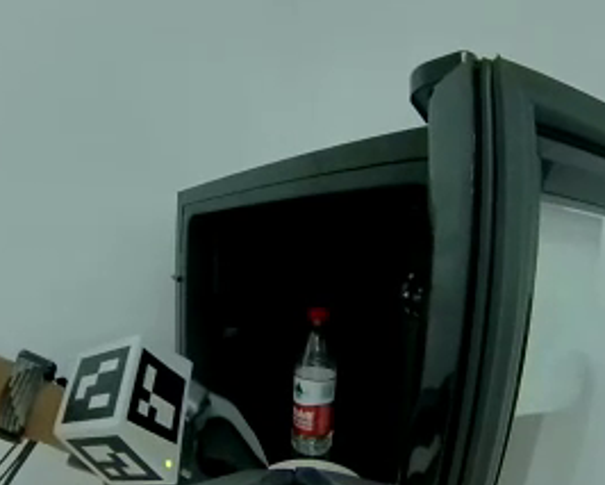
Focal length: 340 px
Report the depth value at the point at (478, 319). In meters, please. Approximately 0.123 meters.
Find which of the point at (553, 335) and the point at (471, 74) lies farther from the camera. That's the point at (553, 335).
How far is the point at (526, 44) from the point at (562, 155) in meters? Roughly 0.546 meters.
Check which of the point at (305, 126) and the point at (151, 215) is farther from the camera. I think the point at (305, 126).
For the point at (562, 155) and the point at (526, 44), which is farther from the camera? the point at (526, 44)
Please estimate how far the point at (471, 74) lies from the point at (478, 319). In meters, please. About 0.097 meters apart.
